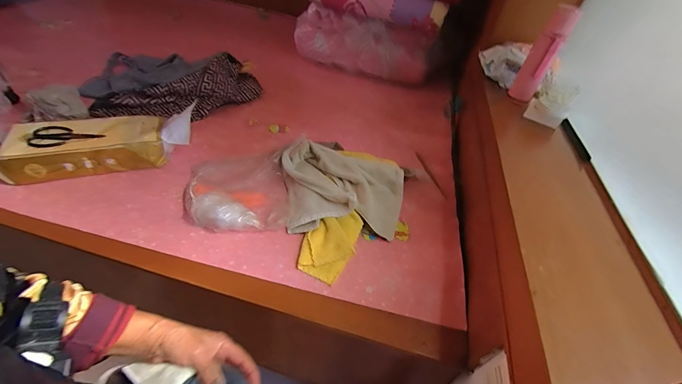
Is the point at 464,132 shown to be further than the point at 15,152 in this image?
Yes

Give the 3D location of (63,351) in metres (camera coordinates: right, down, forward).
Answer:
(-0.285, 0.164, 0.318)

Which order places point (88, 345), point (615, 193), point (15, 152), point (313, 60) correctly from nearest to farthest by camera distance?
point (88, 345) → point (615, 193) → point (15, 152) → point (313, 60)

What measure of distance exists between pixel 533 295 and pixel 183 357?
19.07 inches

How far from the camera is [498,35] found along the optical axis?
1.079 m

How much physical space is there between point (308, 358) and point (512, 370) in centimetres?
53.8

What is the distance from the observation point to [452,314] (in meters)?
0.669

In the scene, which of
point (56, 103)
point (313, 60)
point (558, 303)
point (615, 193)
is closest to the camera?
point (558, 303)

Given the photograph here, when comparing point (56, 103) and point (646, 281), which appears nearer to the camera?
point (646, 281)

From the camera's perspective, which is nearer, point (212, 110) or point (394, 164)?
point (394, 164)

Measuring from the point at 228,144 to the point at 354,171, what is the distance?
44.7cm

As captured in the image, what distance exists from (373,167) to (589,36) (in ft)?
2.329

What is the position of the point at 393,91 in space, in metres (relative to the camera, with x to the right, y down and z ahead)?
(0.232, -0.449, 1.381)

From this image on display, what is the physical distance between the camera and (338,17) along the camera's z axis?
1.307 m

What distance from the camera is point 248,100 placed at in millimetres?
1204

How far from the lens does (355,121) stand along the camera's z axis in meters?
1.183

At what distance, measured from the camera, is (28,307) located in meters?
0.311

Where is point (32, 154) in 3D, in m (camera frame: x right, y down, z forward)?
(-0.732, -0.089, 0.736)

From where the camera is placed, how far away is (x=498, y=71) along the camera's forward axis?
3.226 feet

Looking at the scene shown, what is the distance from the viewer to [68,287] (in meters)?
0.349

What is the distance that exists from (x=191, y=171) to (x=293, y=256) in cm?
40.3

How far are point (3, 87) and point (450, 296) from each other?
1.436 metres

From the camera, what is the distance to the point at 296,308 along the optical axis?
66.6cm
